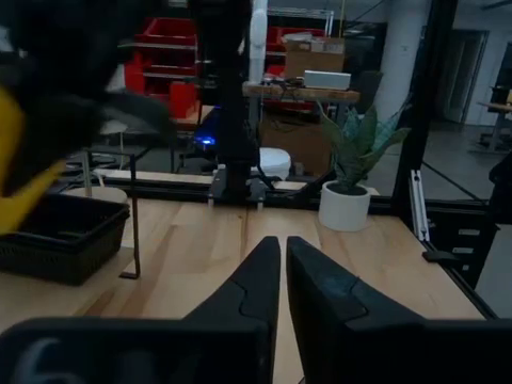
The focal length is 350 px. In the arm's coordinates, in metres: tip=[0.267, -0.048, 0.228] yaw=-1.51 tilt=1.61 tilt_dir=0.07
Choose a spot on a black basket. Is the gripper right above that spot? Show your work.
Black basket: at (65, 241)
Going straight down, the gripper lands: below the picture
Error right in the picture ~ -0.202 m
Error up in the picture ~ 0.231 m
Picture right, in the arm's axes = (cos(yaw), sin(yaw)) = (cos(-1.51), sin(-1.51)) = (0.061, -0.998)
Picture up, in the arm's axes = (-sin(yaw), cos(yaw)) = (0.998, 0.061)
Move = error right * picture right + error up * picture up = -0.202 * (0.061, -0.998) + 0.231 * (0.998, 0.061) = (0.218, 0.216) m
Goal = tip + move = (0.267, -0.048) + (0.218, 0.216) = (0.485, 0.168) m
Distance to move = sqrt(0.218**2 + 0.216**2) = 0.307 m
Lined up (within 0.02 m)? 0.307 >= 0.02, so no
